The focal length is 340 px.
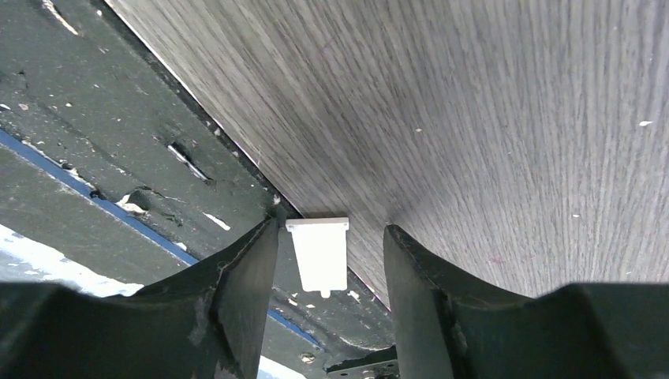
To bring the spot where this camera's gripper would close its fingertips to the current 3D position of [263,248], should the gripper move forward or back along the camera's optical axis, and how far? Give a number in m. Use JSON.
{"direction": "back", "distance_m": 0.028}

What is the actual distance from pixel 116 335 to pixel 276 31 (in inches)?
3.09

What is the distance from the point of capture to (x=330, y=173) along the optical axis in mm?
129

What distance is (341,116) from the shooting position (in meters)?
0.111

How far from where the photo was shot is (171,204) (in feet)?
0.451

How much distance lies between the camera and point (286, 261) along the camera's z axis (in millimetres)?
170

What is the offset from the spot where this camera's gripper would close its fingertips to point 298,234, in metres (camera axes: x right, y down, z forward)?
(-0.014, 0.003, 0.002)

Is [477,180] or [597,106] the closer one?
[597,106]

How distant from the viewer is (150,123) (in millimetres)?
110

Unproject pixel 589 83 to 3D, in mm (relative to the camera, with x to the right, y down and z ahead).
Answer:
(78, -33, 104)

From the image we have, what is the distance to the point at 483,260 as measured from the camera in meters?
0.176

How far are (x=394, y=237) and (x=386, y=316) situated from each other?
11.8 centimetres

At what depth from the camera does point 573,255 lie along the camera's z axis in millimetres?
175

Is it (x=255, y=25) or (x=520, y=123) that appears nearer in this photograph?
(x=255, y=25)

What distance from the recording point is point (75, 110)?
0.105 meters

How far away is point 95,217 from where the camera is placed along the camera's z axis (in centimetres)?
13.6

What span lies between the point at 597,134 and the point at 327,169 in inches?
3.81

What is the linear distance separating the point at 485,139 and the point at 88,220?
15.7cm

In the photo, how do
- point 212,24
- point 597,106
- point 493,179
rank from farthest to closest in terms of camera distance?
point 493,179 → point 597,106 → point 212,24

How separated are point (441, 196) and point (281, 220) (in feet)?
0.223

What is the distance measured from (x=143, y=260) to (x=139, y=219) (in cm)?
2.8

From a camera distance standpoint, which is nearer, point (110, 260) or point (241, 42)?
point (241, 42)

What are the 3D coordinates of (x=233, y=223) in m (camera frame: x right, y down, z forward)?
(-0.045, 0.014, 0.147)

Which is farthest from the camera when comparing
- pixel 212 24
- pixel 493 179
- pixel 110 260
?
pixel 110 260

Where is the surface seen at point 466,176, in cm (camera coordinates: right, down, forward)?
(5.0, -0.6, 13.2)

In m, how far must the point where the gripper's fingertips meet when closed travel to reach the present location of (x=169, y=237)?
0.072

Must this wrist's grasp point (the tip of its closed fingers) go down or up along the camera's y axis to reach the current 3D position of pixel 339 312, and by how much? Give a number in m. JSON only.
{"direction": "down", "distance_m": 0.059}
